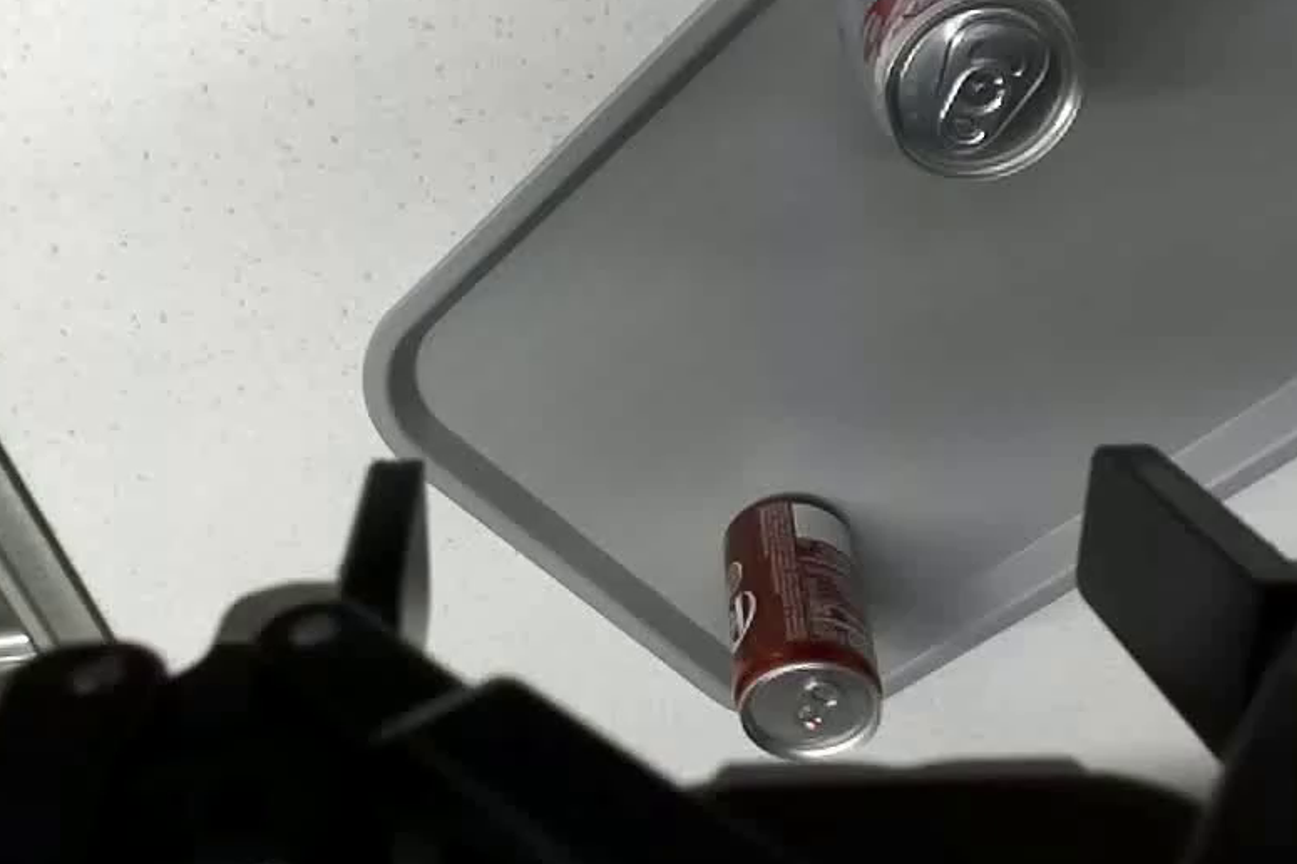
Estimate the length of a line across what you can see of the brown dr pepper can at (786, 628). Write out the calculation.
Physical size ≈ 5.6 cm
Edge pixels: (731, 639), (862, 613)
Apparent size = √((862 - 731)² + (639 - 613)²) = 134 px
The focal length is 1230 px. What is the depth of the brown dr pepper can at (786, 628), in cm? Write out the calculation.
Depth = focal length × physical size / apparent size = 1230 × 5.6 / 134 = 51.4 cm
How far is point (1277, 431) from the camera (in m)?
0.500
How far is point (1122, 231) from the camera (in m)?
0.466
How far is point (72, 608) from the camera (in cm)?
62.5
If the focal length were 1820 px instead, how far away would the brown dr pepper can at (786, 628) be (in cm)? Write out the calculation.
Depth = focal length × physical size / apparent size = 1820 × 5.6 / 134 = 76.1 cm
